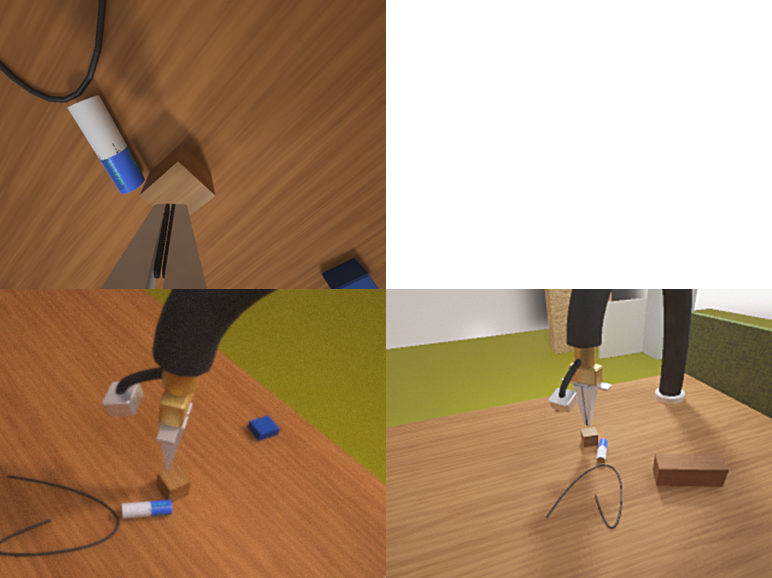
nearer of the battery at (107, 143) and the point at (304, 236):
The battery at (107, 143).
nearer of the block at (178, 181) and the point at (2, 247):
The block at (178, 181).
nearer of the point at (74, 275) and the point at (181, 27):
The point at (181, 27).
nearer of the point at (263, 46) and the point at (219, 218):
The point at (263, 46).
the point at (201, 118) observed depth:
144 millimeters.
